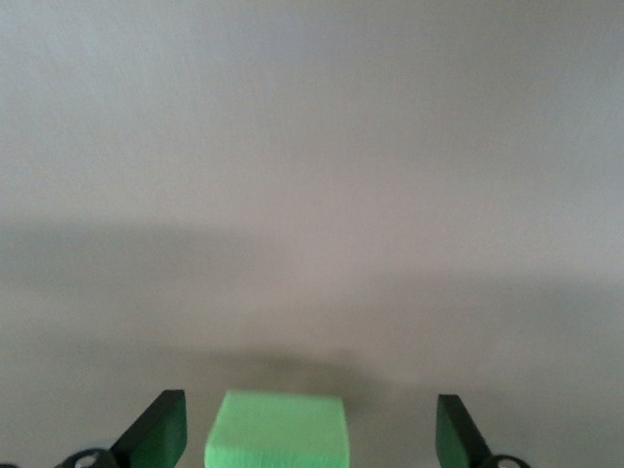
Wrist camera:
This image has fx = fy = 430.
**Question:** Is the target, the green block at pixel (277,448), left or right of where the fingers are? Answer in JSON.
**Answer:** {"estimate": "left"}

